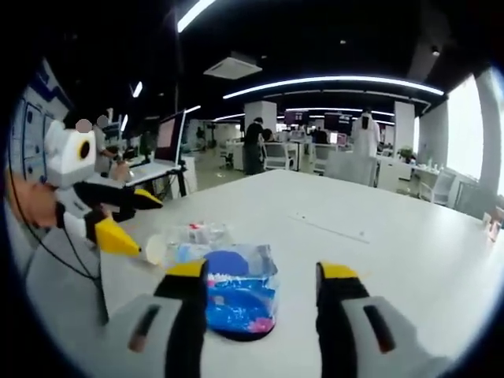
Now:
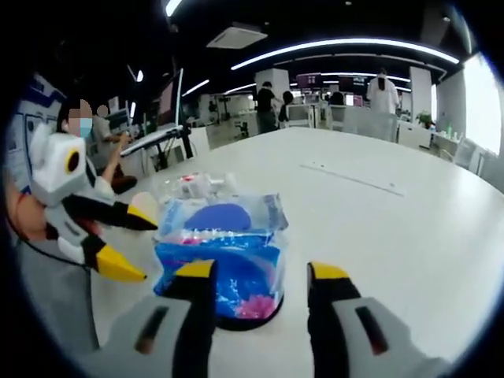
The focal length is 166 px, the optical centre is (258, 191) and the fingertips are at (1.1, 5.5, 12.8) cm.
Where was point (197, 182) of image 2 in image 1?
[202, 230]
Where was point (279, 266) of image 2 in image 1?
[274, 300]
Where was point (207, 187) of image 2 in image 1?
[210, 235]
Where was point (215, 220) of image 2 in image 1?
[219, 265]
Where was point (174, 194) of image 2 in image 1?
[182, 239]
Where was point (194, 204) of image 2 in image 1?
[200, 249]
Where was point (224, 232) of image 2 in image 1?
[231, 276]
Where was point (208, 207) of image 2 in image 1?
[212, 252]
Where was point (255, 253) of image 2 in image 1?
[258, 292]
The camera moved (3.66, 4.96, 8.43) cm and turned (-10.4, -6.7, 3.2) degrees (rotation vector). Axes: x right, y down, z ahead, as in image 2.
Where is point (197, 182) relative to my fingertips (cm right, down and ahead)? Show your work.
Match in image 1: (202, 230)
Lens distortion: small
Without the rotation = (202, 230) rotated by (10.4, 6.7, -3.2) degrees = (225, 201)
Disparity in x = 225 - 197 = 28 px
Pixels from centre = 225 - 258 = -33 px
Depth = (focal length × move right - pixels from centre × move ahead) / disparity = (166 × 3.66 - (-33) × 8.43) / 28 = (607.56 - (-278.19)) / 28 = 885.75 / 28 = 31.6 cm
Right of the camera ≈ -12.4 cm
Down from the camera ≈ -1.8 cm
From the fingertips = (right, down, depth) - fingertips = (-12.4, -1.8, 31.6) - (1.1, 5.5, 12.8) = (-13.5, -7.3, 18.8) cm
Between the fingers? no
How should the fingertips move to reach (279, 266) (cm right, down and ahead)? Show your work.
Match in image 1: (274, 300)
Lens distortion: too large to triangulate
Depth by eye ≈ 13.5 cm
Right of the camera ≈ 1.8 cm
Down from the camera ≈ 6.7 cm
From the fingertips = (right, down, depth) - fingertips = (1.8, 6.7, 13.5) - (1.1, 5.5, 12.8) = (0.7, 1.2, 0.7) cm
Between the fingers? maybe
